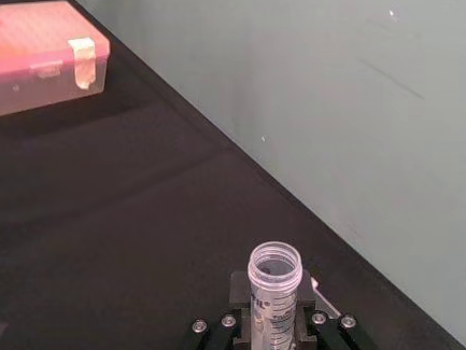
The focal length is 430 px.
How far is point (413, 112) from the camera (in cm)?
63.5
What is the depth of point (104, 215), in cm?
29.9
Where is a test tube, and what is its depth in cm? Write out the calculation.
Pixel: (276, 269)
Edges: (251, 305), (295, 305)
Apparent size = 295 - 251 = 44 px
Real size ≈ 1.5 cm
Depth = focal length × real size / apparent size = 430 × 1.5 / 44 = 14.7 cm
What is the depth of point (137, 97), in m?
0.408
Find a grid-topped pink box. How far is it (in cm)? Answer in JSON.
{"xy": [12, 58], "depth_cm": 31.8}
